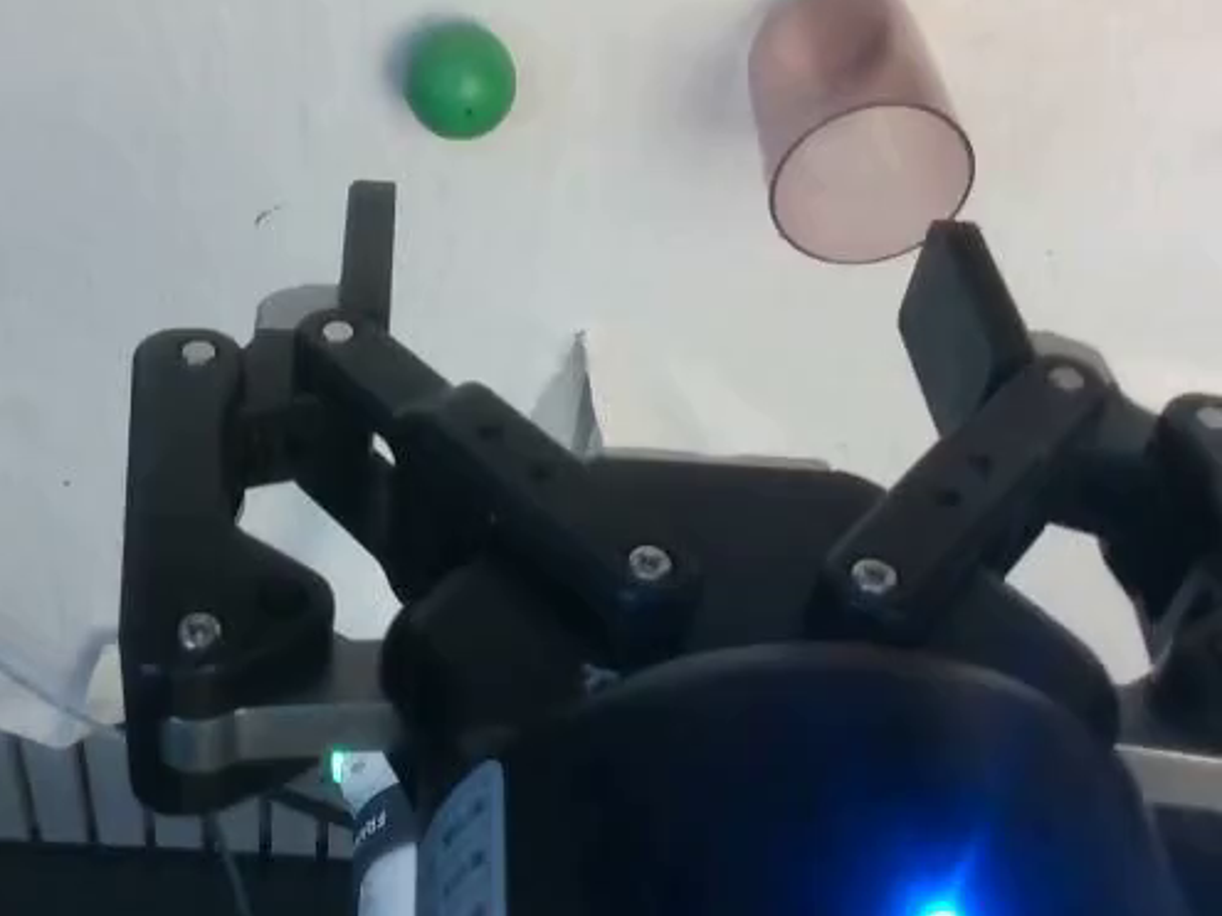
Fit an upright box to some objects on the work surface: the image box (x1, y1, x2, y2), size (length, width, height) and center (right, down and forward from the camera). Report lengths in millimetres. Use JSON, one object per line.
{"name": "green ball", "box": [405, 22, 516, 138], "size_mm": [40, 32, 37], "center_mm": [-57, -148, 576]}

